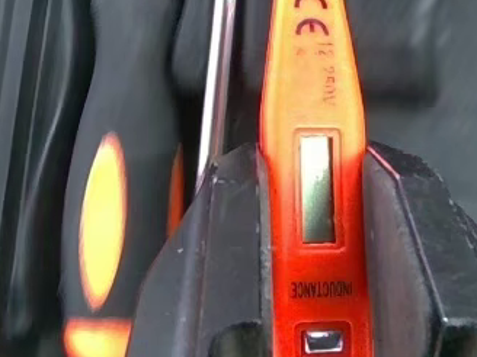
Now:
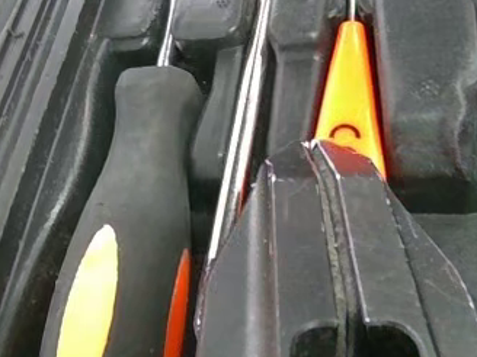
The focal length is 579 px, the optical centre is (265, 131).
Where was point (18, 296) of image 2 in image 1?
[34, 204]
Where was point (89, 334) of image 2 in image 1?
[105, 235]
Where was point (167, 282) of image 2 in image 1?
[167, 187]
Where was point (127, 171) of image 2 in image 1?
[117, 88]
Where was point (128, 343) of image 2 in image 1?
[139, 240]
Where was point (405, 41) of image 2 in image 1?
out of view
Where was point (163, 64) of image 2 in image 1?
out of view
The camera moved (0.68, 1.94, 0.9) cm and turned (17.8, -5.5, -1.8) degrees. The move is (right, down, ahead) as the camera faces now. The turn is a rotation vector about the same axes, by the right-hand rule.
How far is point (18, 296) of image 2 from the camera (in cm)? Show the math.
In image 1: (34, 204)
Lens distortion: small
Without the rotation = (34, 204) rotated by (-17.8, 5.5, 1.8) degrees = (74, 387)
Disparity in y = 387 - 296 = 91 px
Pixels from centre = 387 - 131 = 256 px
Depth = (focal length * move down - pixels from centre * move ahead) / disparity = (579 * 1.94 - 256 * 0.9) / 91 = (1123.26 - 230.4) / 91 = 892.86 / 91 = 9.8 cm
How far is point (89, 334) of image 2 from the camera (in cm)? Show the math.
In image 1: (105, 235)
Lens distortion: small
Without the rotation = (105, 235) rotated by (-17.8, 5.5, 1.8) degrees = (143, 429)
Disparity in y = 429 - 334 = 95 px
Pixels from centre = 429 - 131 = 298 px
Depth = (focal length * move down - pixels from centre * move ahead) / disparity = (579 * 1.94 - 298 * 0.9) / 95 = (1123.26 - 268.2) / 95 = 855.06 / 95 = 9.0 cm
